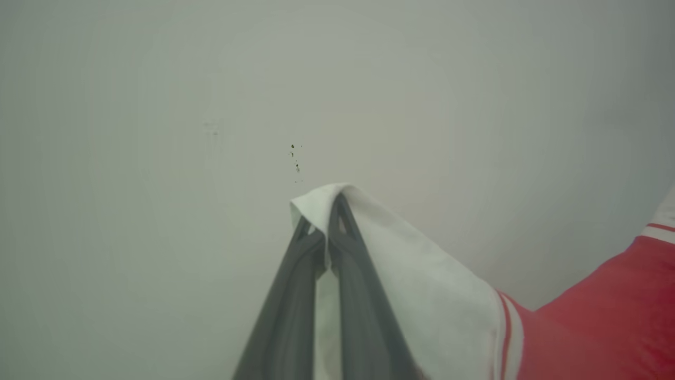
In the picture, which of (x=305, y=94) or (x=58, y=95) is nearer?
(x=58, y=95)

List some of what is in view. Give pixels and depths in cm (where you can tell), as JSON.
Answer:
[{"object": "pale wall", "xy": [158, 159], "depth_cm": 32.2}, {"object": "red jersey", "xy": [421, 285]}]

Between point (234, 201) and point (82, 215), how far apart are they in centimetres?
16.3

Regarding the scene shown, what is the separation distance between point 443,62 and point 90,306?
25.94 inches

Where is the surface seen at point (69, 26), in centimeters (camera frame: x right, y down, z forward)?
(-34.6, -20.6, 31.2)

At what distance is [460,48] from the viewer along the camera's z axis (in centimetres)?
50.4

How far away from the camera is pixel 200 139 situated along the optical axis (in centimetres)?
37.0

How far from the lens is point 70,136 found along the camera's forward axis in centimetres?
27.6

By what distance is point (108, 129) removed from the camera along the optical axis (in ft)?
0.95

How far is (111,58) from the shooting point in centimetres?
32.5

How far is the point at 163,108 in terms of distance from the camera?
1.133 ft

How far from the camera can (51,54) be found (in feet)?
0.94

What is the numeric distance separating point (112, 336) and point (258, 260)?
0.18 m

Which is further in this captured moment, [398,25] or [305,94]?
[398,25]

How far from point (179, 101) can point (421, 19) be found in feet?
1.47

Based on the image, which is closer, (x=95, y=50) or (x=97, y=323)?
(x=97, y=323)

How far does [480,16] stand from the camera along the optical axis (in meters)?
0.51

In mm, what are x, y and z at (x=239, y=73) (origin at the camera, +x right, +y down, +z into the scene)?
(-144, -166, 387)
